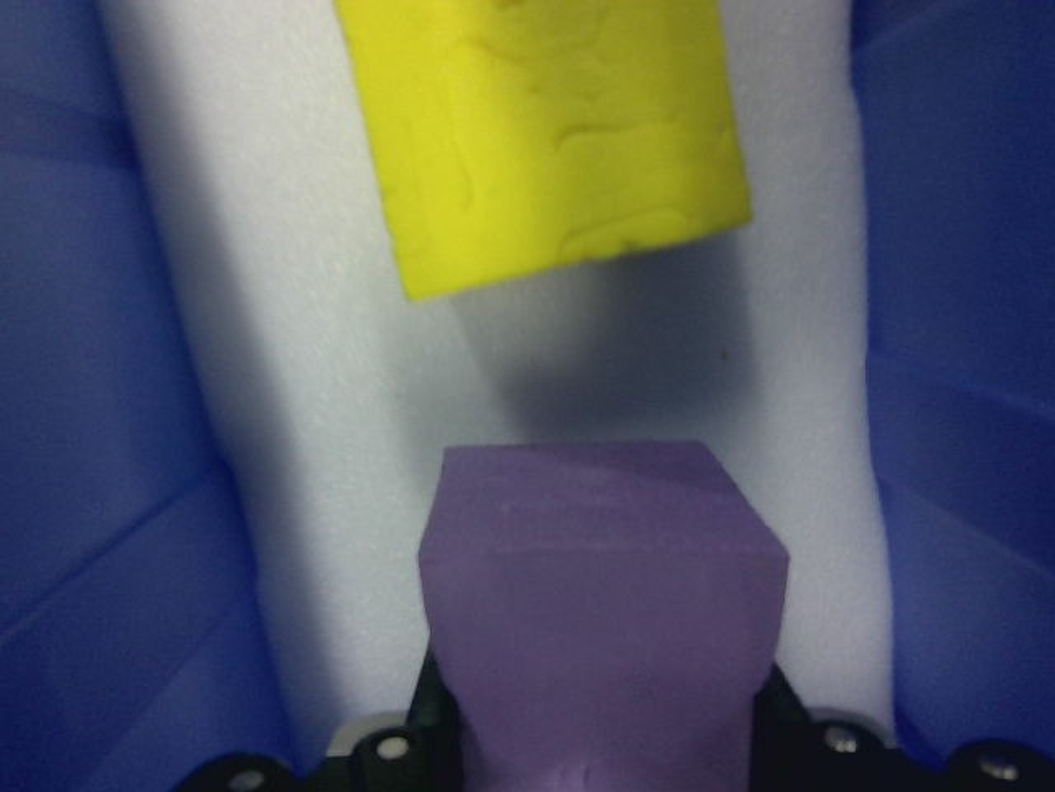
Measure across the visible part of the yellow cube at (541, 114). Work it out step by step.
Real span: about 5.8 cm
Endpoints: (373, 150), (726, 75)
Span in the image = sqrt((726 - 373)^2 + (150 - 75)^2) = 361 px
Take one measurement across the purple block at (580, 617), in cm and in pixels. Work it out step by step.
Real span: about 5.5 cm
Endpoints: (427, 617), (780, 617)
Span in the image = 780 - 427 = 353 px
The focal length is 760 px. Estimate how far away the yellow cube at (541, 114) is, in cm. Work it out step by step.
Distance = focal length * real span / span in the image = 760 * 5.8 / 361 = 12.2 cm
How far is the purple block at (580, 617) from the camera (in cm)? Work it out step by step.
Distance = focal length * real span / span in the image = 760 * 5.5 / 353 = 11.8 cm
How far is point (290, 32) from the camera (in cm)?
17.6
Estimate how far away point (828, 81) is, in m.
0.180
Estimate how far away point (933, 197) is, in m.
0.159
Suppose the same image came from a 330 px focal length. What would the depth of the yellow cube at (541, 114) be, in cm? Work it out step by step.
Distance = focal length * real span / span in the image = 330 * 5.8 / 361 = 5.3 cm
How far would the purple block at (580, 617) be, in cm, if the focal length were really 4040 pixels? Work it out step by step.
Distance = focal length * real span / span in the image = 4040 * 5.5 / 353 = 62.9 cm
